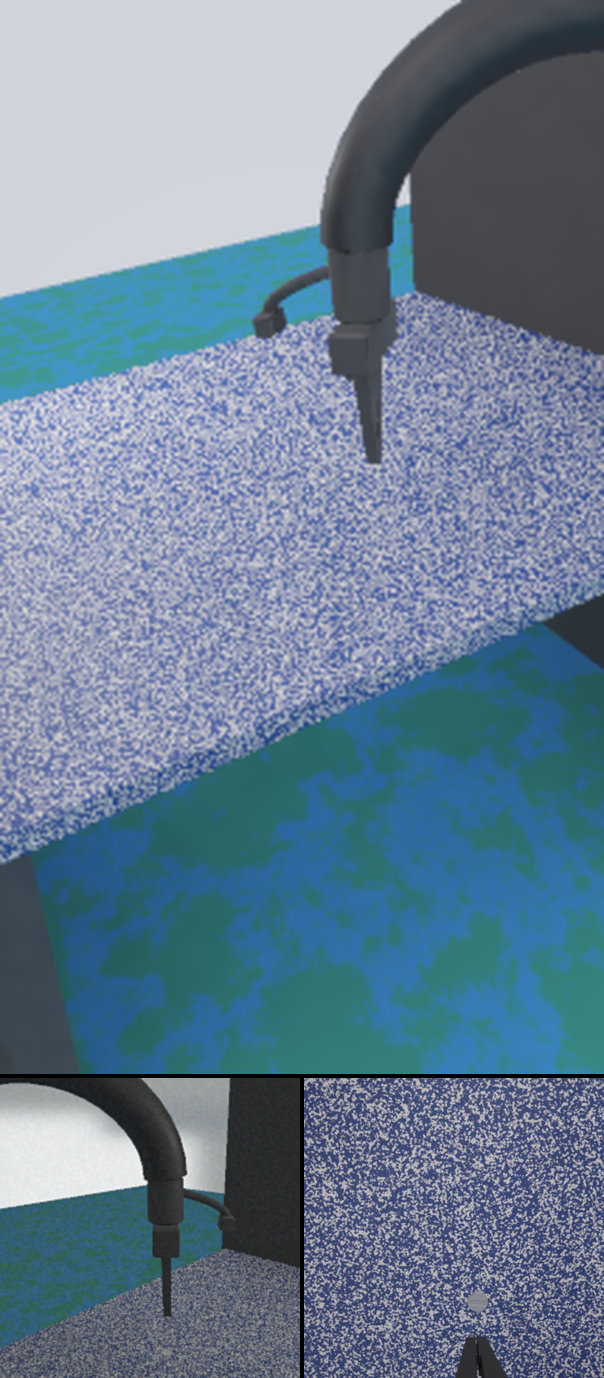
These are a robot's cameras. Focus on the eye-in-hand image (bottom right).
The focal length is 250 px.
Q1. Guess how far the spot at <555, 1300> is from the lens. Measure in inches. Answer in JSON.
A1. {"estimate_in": 9.5}

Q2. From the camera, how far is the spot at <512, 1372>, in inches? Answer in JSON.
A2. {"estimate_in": 9.8}

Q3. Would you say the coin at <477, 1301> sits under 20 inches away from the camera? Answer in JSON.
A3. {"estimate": true}

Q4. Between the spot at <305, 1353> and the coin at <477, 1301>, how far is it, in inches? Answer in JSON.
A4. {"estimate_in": 6.9}

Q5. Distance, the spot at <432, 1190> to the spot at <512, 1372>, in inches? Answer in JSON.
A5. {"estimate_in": 7.8}

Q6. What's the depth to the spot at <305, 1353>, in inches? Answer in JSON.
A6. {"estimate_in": 9.6}

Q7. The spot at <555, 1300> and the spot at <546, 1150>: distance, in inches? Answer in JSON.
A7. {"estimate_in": 5.6}

